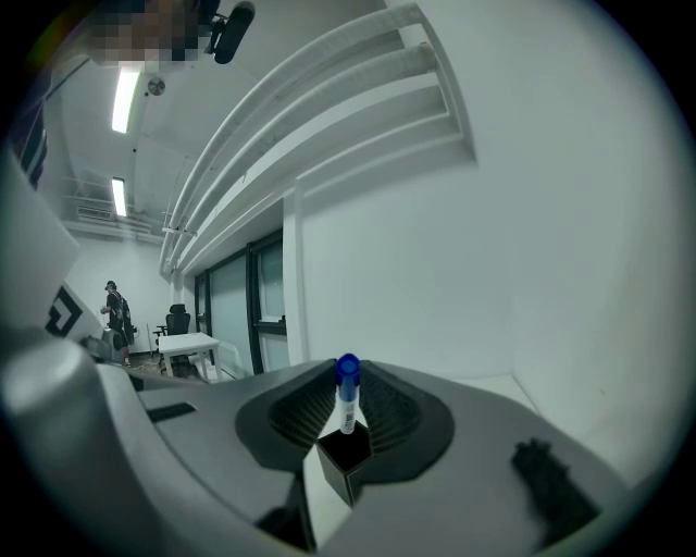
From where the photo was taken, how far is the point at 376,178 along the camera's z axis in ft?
2.30

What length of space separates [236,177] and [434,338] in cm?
149.6

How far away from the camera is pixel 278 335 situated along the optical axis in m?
1.35

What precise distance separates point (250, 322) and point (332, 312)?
117.1 cm

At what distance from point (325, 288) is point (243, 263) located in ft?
4.83

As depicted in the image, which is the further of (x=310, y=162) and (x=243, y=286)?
(x=243, y=286)

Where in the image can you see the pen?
(346, 393)

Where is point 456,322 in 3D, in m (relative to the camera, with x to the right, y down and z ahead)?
(0.378, 0.160, 0.517)

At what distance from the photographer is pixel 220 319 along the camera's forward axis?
6.621 ft

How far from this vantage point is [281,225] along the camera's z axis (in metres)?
1.32

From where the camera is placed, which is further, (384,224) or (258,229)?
(258,229)

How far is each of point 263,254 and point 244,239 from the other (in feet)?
0.81

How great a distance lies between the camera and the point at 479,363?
460mm

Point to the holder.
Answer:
(346,462)

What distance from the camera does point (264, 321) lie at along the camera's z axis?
1.45 meters

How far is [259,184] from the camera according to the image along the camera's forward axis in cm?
105.6

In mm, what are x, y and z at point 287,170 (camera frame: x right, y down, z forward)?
(-438, -751, 980)

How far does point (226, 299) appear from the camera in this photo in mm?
1905

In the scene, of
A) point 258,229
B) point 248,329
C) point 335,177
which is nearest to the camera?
point 335,177
